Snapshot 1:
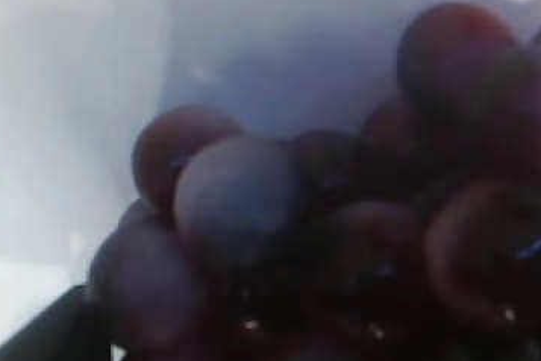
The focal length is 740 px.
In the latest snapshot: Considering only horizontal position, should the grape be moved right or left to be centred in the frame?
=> right
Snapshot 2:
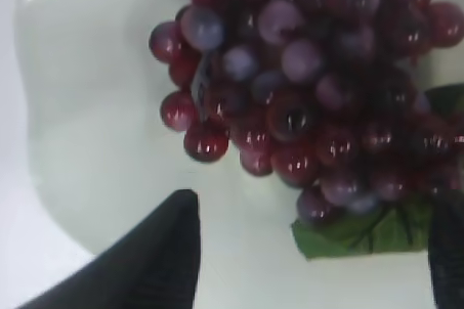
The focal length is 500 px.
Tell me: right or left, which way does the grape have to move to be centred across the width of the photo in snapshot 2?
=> left
